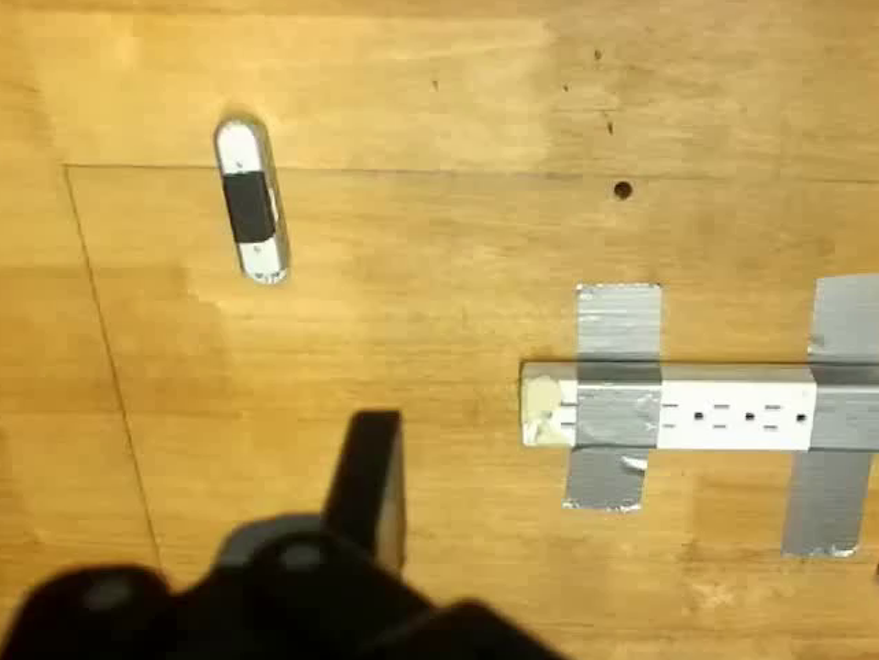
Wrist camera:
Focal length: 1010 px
How much is the width of the tape near (617, 305)? In inches, please. Roughly is fine. Spell it out. two inches
Tell me the distance from the viewpoint to the power strip. In inches, please. Roughly is fine. Spell it out. twenty-two inches
